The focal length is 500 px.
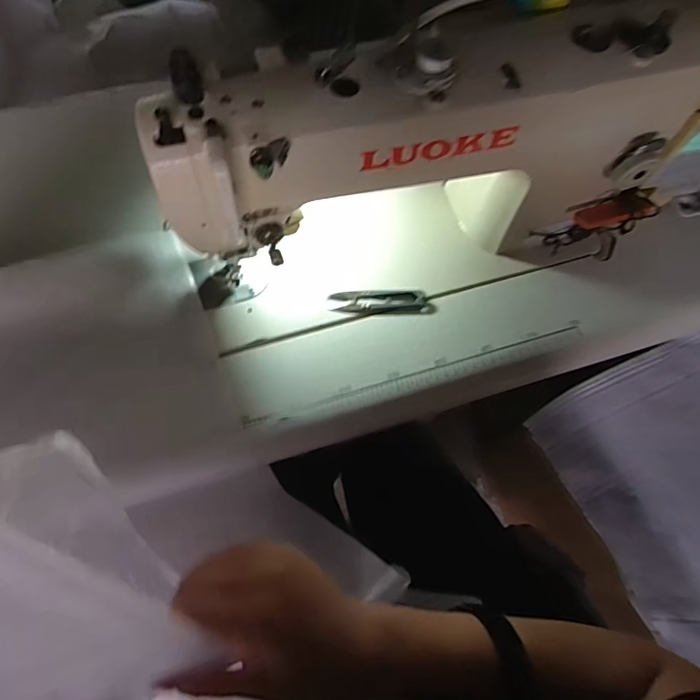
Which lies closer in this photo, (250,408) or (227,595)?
(227,595)

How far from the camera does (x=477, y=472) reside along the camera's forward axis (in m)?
1.262

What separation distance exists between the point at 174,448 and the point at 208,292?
0.532 ft

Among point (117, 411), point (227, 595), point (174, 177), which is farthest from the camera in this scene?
point (117, 411)

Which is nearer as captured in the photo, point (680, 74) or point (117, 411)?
point (680, 74)

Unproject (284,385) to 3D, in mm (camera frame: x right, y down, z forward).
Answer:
(-65, 33, 490)

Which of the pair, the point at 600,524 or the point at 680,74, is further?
the point at 600,524

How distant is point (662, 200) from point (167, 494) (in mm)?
620

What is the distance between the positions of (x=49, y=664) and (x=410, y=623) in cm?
23.2

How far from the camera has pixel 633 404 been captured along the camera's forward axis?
0.786 meters

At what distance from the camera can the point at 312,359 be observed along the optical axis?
1.644 feet

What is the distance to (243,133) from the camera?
32.6 centimetres

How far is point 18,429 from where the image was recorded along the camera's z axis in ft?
1.506

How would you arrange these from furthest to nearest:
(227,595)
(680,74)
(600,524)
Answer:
(600,524), (680,74), (227,595)

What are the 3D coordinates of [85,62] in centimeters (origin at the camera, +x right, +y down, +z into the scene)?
(-56.7, -61.5, 99.4)

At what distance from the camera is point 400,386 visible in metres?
0.503

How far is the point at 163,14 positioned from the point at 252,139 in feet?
3.567

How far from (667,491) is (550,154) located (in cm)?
55.1

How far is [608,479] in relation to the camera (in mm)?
745

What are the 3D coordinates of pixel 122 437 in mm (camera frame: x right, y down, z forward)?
(-223, 83, 484)

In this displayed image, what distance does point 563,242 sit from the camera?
1.875ft

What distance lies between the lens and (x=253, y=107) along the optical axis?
1.095 ft

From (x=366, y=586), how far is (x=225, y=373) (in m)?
0.253
